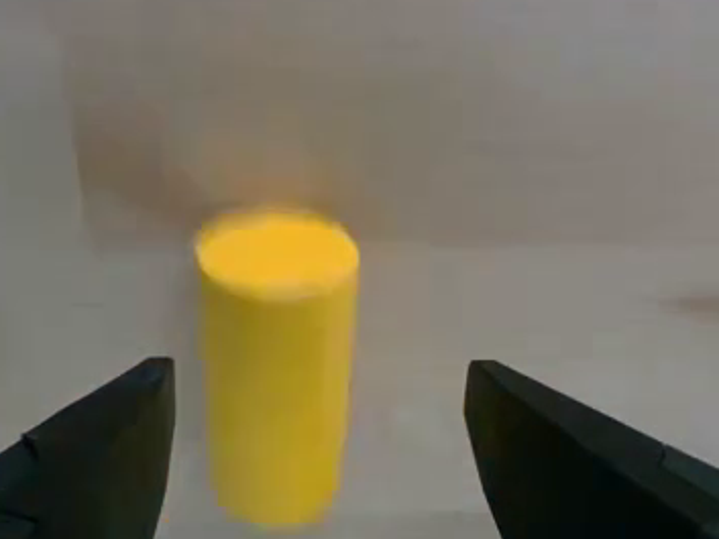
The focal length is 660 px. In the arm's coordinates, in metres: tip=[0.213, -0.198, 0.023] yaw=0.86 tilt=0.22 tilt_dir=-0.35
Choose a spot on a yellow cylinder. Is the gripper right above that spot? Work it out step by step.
Yellow cylinder: pixel (275, 363)
Going straight down, the gripper lands at: (322, 349)
Offset right in the picture ≈ -0.009 m
Offset up in the picture ≈ -0.002 m
Picture right, in the arm's axes = (cos(yaw), sin(yaw)) = (cos(0.86), sin(0.86)) = (0.652, 0.758)
Picture up, in the arm's axes = (-sin(yaw), cos(yaw)) = (-0.758, 0.652)
Move = offset right * picture right + offset up * picture up = -0.009 * (0.652, 0.758) + (-0.002) * (-0.758, 0.652) = (-0.004, -0.008) m
New position = tip + move = (0.213, -0.198) + (-0.004, -0.008) = (0.209, -0.206) m
Distance to move = sqrt((-0.004)^2 + (-0.008)^2) = 0.009 m
Lined up (within 0.02 m)? 0.009 < 0.02, so yes
